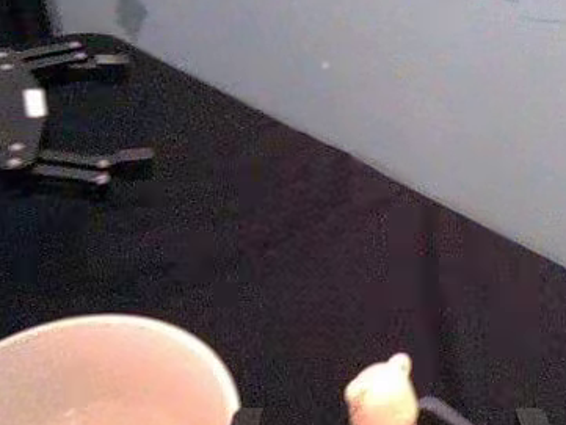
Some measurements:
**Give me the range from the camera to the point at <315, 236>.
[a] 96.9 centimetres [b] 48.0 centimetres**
b

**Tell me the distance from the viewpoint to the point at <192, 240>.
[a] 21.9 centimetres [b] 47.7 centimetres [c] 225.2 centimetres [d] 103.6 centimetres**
b

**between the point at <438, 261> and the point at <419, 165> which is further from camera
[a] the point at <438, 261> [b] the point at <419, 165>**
b

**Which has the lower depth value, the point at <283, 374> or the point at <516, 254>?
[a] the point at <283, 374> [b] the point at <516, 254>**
a

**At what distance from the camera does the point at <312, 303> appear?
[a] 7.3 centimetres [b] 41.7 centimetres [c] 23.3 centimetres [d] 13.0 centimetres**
b

